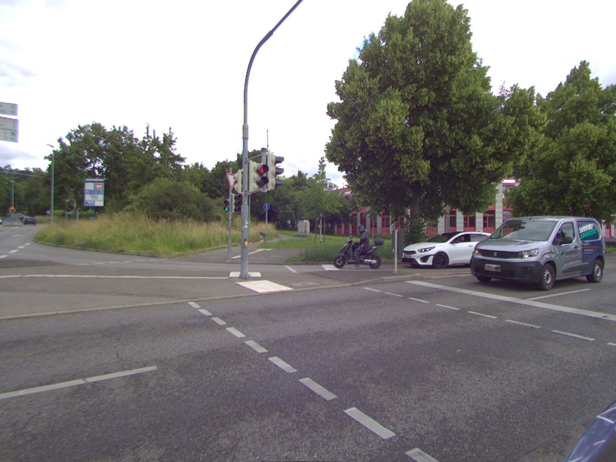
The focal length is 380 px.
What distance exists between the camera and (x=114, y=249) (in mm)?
19265

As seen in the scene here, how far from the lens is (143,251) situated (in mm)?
18605

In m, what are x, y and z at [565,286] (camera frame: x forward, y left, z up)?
(9.54, -6.35, -1.31)

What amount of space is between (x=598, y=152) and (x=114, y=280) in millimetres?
28072

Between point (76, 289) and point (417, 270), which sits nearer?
point (76, 289)

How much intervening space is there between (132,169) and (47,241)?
12.7 metres

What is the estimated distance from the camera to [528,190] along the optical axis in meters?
25.9

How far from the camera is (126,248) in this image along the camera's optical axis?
1943 centimetres

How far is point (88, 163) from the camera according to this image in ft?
131

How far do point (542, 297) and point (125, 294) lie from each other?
28.1 feet

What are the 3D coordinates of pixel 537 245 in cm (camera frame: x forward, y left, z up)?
(917, -545, -34)

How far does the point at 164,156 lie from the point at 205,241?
14.8 m

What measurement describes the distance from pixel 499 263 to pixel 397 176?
9890 millimetres

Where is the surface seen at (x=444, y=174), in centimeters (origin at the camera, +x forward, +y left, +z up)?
(1855, -658, 260)

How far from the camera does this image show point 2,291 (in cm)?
776

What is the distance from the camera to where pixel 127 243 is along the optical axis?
2082 centimetres

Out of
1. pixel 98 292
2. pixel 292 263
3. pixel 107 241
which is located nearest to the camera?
pixel 98 292

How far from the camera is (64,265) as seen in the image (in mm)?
12220

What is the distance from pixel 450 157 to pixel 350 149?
186 inches

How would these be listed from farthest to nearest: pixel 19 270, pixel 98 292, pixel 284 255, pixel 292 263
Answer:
pixel 284 255, pixel 292 263, pixel 19 270, pixel 98 292

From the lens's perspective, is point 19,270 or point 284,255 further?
point 284,255

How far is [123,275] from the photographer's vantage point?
10.1 metres

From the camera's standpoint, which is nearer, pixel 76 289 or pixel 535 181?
pixel 76 289
